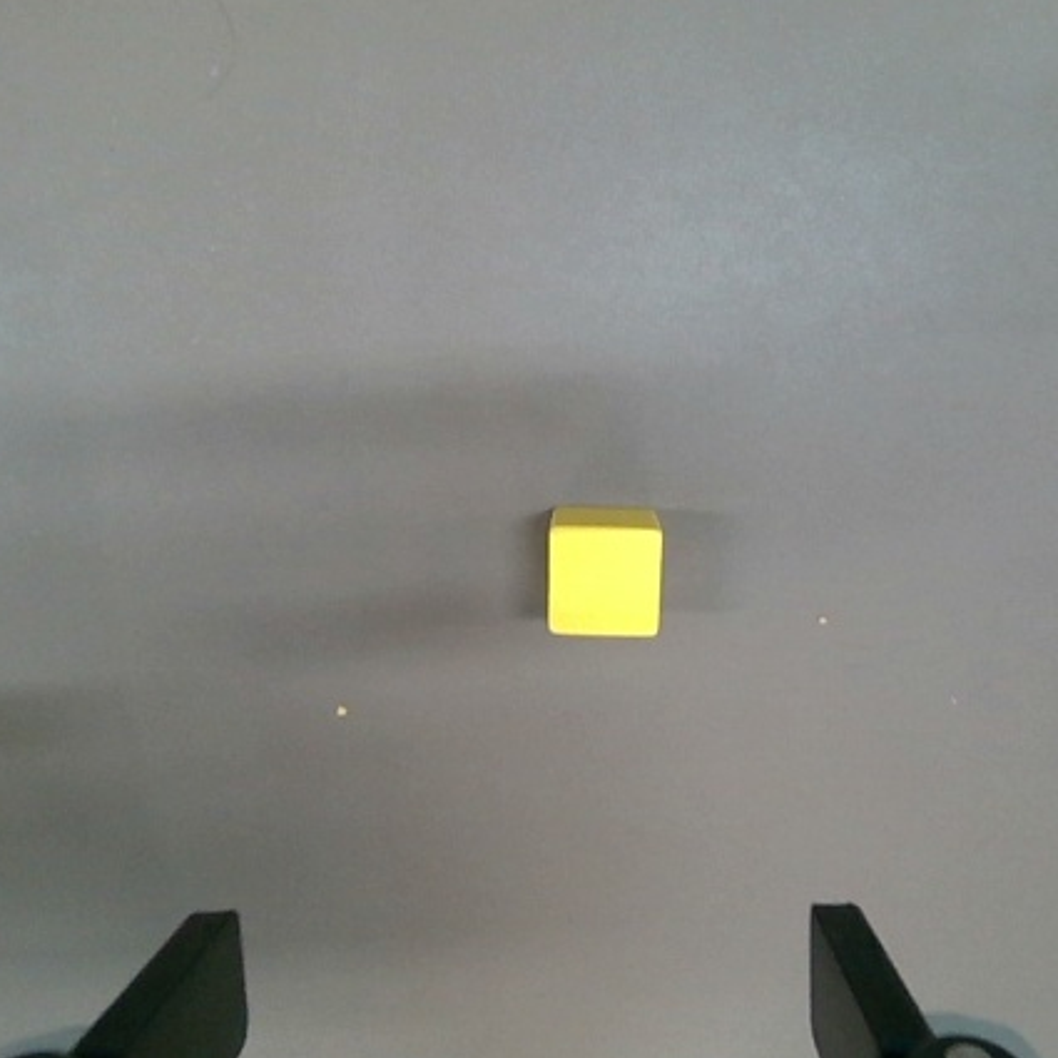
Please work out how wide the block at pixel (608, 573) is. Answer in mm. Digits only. 53
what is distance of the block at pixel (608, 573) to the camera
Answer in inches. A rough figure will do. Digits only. 17
